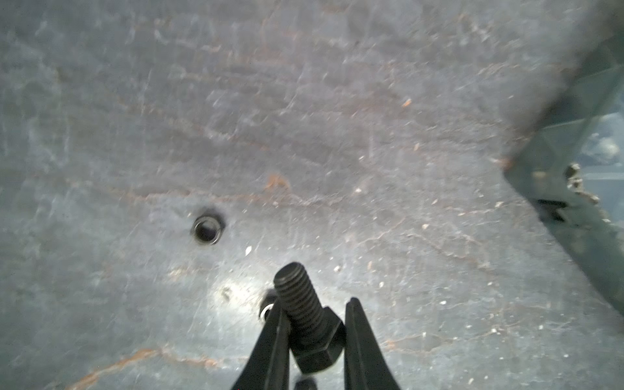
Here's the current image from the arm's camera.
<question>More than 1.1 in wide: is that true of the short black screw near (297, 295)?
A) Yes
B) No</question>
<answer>B) No</answer>
